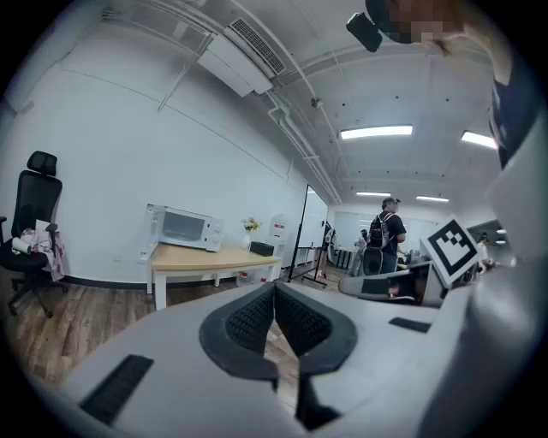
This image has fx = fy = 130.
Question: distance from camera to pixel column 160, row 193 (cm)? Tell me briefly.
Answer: About 114 centimeters from the camera.

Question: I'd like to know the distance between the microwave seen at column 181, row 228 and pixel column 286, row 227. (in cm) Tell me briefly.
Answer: They're about 208 centimeters apart.

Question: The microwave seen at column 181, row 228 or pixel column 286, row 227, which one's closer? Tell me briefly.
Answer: The closer one is the microwave seen at column 181, row 228.

